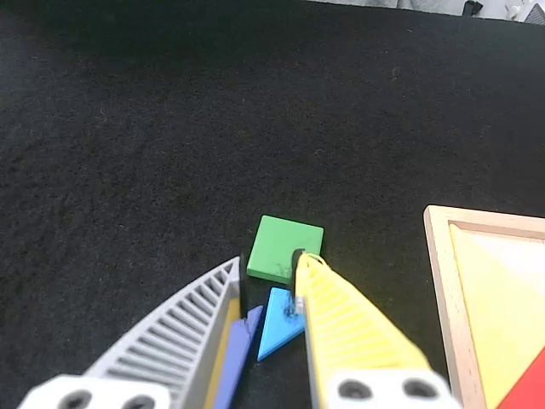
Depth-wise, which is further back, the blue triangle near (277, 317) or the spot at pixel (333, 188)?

Looks like the spot at pixel (333, 188).

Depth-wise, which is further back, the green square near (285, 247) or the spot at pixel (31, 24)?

Looks like the spot at pixel (31, 24).

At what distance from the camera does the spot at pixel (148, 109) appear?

Close to 27.0 cm.

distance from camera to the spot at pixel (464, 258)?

Around 21.2 cm.

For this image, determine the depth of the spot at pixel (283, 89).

That's 29.2 cm.

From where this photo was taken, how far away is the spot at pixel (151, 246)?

Depth: 20.7 cm.

